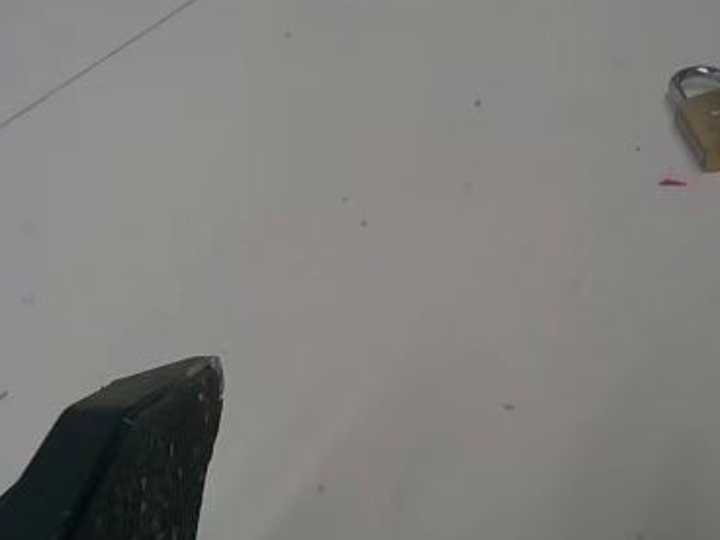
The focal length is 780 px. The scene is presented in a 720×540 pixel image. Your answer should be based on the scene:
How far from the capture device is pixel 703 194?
199mm

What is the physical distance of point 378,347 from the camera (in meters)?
0.188

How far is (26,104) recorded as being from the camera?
31.0 cm

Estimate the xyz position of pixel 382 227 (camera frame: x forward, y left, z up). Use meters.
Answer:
(0.216, -0.007, 0.011)

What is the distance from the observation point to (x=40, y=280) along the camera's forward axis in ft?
0.762

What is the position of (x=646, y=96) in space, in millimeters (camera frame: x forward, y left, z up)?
(231, -87, 53)

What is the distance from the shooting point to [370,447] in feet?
0.554

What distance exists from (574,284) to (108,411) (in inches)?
5.36

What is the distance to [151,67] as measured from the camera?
1.014 ft

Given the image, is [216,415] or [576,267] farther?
[576,267]

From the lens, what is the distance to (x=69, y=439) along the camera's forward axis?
0.072m

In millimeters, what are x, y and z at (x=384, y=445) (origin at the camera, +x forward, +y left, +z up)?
(169, -6, -39)

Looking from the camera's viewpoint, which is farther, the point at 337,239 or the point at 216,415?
the point at 337,239

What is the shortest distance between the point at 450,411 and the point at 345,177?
0.300 feet

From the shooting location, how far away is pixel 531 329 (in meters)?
0.180

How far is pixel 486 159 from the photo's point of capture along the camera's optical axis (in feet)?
0.745

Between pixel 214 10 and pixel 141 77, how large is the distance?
0.163 ft

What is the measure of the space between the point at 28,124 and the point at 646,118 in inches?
8.64

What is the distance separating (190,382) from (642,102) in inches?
7.28
